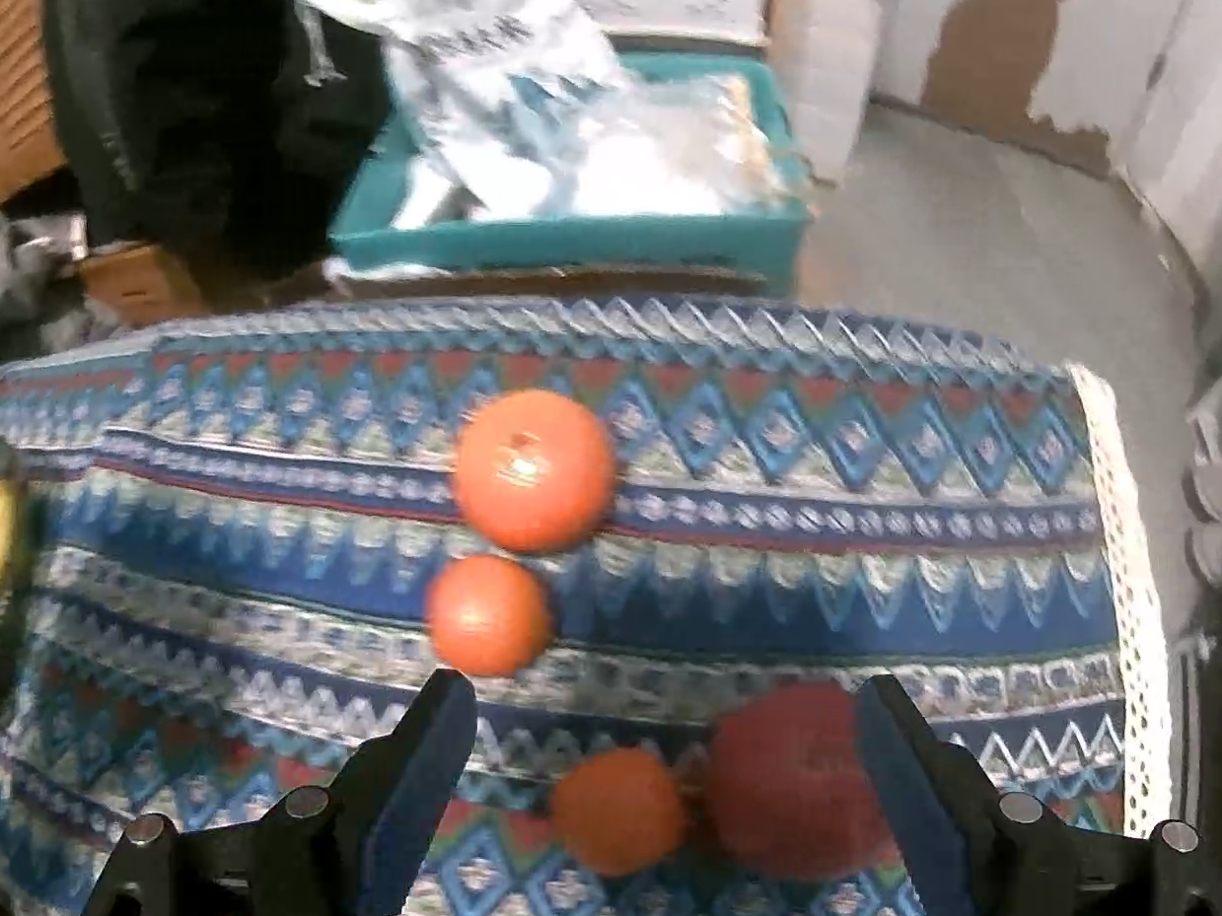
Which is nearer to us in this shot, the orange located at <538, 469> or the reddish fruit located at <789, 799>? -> The reddish fruit is nearer.
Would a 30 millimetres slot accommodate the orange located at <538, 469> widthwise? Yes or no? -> No.
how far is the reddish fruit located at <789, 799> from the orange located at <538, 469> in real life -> Roughly 14.5 centimetres in a straight line.
